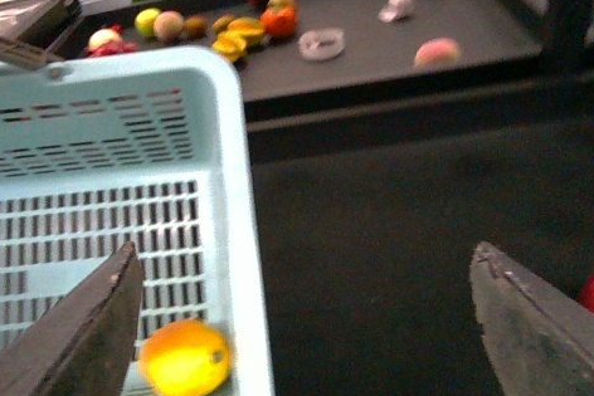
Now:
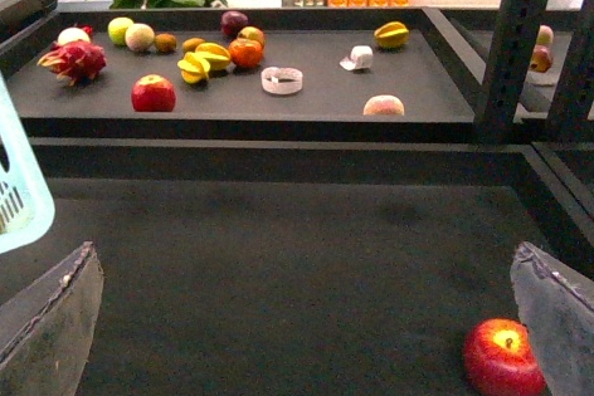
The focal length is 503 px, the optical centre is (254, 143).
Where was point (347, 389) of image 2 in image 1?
[457, 364]
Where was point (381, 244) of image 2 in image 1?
[463, 202]
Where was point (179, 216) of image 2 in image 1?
hidden
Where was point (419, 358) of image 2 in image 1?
hidden
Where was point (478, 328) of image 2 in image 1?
[593, 283]
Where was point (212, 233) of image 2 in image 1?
[282, 218]
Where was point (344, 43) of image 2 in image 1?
out of view
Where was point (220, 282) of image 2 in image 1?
[301, 268]
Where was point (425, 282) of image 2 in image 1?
[519, 236]
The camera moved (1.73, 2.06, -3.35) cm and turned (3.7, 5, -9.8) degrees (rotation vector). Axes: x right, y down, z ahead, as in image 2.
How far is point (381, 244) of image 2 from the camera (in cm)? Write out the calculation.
In image 1: (463, 202)
Lens distortion: small
Without the rotation = (463, 202) rotated by (-3.7, -5, 9.8) degrees = (400, 263)
Parallax in x = 400 - 381 = 19 px
Pixels from centre = 400 - 254 = 146 px
Depth = (focal length × move right - pixels from centre × move ahead) / parallax = (503 × 1.73 - 146 × (-3.35)) / 19 = (870.19 - (-489.1)) / 19 = 1359.29 / 19 = 71.5 cm
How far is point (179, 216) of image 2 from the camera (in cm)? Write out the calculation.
In image 1: hidden, so can't triangulate
Depth ≈ 78.3 cm
